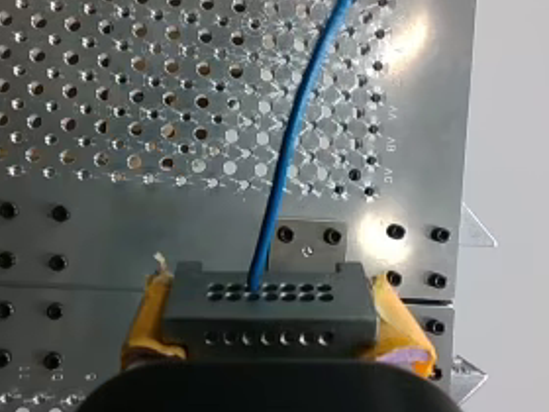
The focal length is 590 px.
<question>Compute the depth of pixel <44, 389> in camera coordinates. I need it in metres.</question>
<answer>0.36</answer>
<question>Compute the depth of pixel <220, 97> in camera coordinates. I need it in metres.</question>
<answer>0.37</answer>
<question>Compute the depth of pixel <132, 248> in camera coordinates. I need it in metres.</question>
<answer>0.37</answer>
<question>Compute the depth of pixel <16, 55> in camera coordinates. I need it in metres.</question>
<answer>0.36</answer>
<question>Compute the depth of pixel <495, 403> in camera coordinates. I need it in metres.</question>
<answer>0.45</answer>
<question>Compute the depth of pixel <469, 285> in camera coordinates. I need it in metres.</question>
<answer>0.46</answer>
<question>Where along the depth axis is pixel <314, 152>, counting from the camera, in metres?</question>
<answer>0.38</answer>
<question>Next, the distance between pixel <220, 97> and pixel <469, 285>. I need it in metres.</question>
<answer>0.24</answer>
